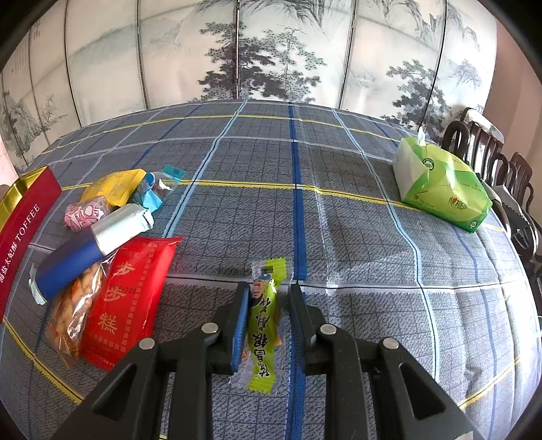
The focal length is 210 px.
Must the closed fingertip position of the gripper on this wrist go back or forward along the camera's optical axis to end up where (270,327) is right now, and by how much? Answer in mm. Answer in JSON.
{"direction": "back", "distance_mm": 28}

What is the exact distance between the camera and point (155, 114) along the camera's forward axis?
375 millimetres

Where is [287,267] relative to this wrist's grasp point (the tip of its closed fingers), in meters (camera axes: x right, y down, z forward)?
(0.013, -0.014, 0.011)

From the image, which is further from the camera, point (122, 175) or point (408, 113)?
point (408, 113)

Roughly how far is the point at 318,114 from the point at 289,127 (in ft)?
0.407

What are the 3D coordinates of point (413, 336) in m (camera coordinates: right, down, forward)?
(0.100, 0.070, 0.103)

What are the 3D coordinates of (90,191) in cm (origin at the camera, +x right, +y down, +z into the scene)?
(-19.1, -4.7, 16.2)

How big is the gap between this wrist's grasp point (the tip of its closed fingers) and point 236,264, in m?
0.029

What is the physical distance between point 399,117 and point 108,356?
1270 mm

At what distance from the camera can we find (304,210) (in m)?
0.178

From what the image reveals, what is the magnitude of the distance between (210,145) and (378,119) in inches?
17.12

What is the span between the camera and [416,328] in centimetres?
10.7

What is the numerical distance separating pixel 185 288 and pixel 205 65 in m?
0.953

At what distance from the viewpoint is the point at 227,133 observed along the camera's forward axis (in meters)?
0.280

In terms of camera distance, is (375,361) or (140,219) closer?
(375,361)

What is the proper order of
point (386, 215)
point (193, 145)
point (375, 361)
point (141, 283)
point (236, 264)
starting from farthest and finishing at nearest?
point (193, 145) > point (386, 215) > point (236, 264) > point (141, 283) > point (375, 361)

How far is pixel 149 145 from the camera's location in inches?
10.29

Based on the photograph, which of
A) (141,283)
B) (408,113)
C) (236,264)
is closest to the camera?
(141,283)

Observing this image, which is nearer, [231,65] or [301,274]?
[301,274]

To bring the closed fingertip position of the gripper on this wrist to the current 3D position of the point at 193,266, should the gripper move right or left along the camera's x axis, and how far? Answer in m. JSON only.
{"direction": "left", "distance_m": 0.052}

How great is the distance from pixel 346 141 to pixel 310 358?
31.6 centimetres

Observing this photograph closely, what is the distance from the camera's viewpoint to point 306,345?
69 mm

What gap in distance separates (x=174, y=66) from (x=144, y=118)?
582mm

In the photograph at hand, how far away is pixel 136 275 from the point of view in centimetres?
11.5

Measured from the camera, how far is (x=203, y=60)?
0.632 m

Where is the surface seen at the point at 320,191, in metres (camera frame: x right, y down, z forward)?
(0.053, -0.043, 0.198)

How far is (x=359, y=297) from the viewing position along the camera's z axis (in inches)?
4.93
